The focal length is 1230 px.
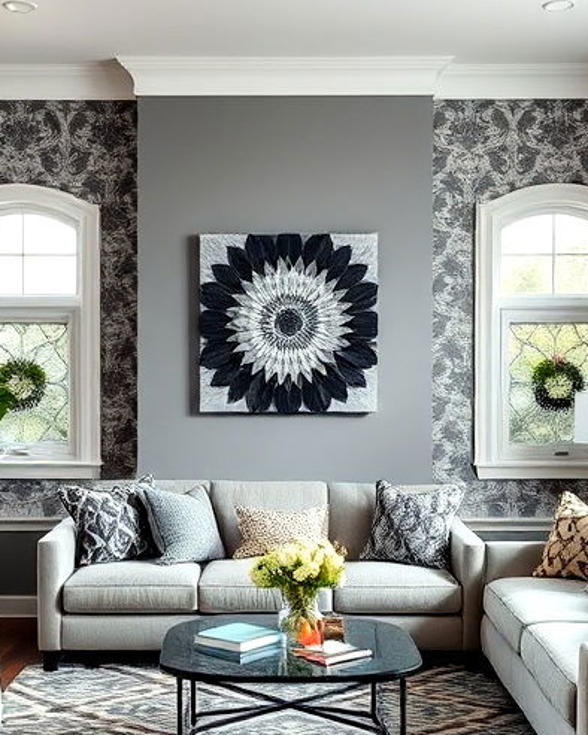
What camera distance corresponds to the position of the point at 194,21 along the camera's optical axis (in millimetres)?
5848

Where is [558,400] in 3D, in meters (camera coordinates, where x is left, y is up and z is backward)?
(-1.45, -0.18, -6.78)

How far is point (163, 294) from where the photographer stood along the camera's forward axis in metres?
6.62

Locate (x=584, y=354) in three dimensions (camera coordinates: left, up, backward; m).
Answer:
(-1.59, 0.07, -6.81)

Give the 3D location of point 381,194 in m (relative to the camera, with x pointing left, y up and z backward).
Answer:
(-0.46, 0.91, -6.64)

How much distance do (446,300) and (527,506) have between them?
1.21 m

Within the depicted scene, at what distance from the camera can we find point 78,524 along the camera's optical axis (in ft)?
19.2

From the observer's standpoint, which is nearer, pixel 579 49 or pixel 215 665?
pixel 215 665

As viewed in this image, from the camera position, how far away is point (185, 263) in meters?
6.62

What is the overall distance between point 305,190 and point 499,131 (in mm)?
1113

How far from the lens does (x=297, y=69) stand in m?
6.56

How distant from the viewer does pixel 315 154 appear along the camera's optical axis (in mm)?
6648

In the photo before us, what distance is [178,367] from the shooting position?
661cm

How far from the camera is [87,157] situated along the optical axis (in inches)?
269

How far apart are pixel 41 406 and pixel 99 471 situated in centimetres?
49

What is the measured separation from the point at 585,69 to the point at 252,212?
1925mm

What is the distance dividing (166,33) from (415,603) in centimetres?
295

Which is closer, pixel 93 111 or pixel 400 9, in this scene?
pixel 400 9

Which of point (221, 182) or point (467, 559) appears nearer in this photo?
point (467, 559)

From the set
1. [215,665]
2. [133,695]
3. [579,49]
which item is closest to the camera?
[215,665]

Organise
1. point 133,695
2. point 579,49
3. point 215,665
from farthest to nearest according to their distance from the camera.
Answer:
point 579,49, point 133,695, point 215,665

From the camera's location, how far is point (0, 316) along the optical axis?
22.6 ft

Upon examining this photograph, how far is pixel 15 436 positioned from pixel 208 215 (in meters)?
1.63
